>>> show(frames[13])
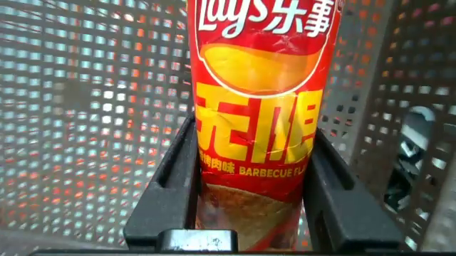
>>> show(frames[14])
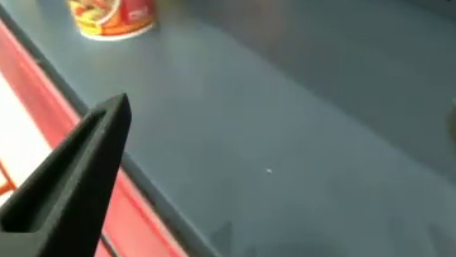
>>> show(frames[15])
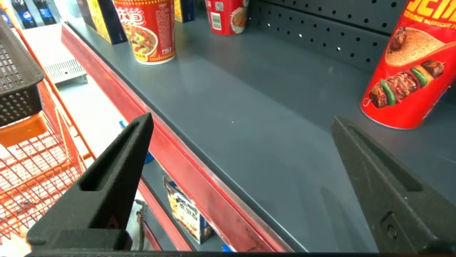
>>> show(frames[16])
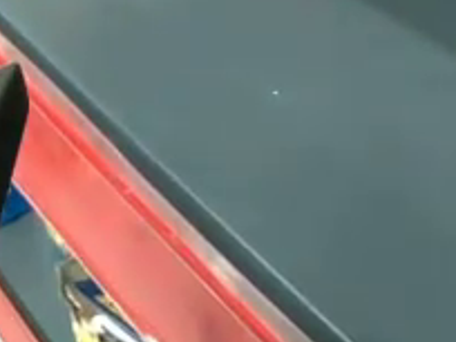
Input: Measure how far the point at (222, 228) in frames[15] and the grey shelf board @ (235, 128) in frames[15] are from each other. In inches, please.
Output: about 4.2 inches
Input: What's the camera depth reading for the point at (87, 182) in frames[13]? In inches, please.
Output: about 8.6 inches
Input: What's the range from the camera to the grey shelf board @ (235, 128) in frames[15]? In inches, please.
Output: about 10.8 inches
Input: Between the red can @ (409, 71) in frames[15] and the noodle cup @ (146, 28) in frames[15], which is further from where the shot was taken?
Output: the noodle cup
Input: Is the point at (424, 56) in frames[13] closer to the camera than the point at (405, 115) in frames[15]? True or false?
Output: true
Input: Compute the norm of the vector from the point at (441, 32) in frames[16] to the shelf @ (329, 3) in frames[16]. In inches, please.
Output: about 2.0 inches
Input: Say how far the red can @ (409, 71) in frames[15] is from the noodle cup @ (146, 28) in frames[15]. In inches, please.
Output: about 12.8 inches
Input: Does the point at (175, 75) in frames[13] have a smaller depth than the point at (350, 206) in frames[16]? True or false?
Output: true
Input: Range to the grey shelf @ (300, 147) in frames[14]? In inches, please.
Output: about 10.0 inches
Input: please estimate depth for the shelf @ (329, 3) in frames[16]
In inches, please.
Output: about 12.7 inches
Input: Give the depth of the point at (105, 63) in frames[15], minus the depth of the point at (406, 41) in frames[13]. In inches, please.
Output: 8.5 inches
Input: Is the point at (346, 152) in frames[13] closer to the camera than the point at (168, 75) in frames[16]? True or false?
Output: true
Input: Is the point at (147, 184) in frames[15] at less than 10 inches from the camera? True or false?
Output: false
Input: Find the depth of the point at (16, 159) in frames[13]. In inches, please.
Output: about 8.6 inches
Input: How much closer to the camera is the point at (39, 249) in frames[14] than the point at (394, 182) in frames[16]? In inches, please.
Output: 6.9 inches
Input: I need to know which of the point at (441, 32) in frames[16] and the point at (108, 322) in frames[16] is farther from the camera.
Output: the point at (108, 322) in frames[16]
